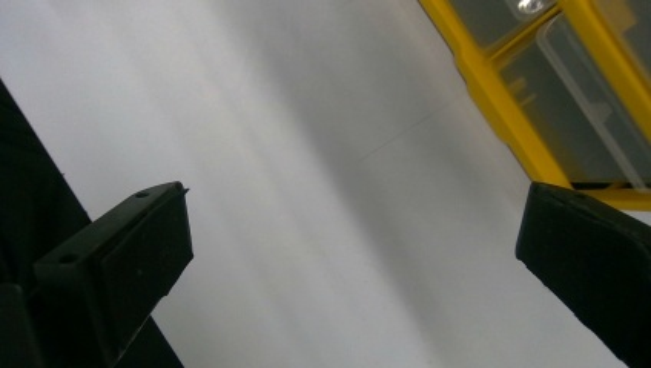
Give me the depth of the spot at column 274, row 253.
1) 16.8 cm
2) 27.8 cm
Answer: 2
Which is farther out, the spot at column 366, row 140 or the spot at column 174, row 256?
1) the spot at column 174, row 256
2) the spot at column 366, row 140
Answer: 2
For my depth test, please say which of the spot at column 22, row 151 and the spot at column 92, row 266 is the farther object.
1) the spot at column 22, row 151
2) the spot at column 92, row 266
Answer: 1
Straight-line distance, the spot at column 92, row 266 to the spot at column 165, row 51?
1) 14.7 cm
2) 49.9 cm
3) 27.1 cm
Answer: 3
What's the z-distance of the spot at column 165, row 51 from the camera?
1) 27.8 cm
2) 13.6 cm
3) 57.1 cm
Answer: 1
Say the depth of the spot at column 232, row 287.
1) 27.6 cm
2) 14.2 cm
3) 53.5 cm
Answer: 1
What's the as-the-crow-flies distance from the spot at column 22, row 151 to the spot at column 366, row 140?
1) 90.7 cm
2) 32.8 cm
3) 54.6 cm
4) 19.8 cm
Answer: 2
